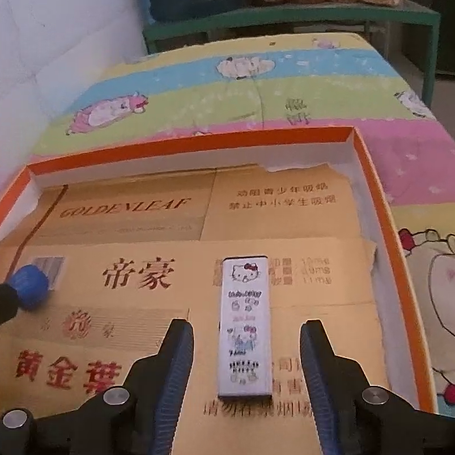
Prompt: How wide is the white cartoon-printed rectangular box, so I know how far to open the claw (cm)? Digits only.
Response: 2.6

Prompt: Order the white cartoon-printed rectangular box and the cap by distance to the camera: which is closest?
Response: white cartoon-printed rectangular box

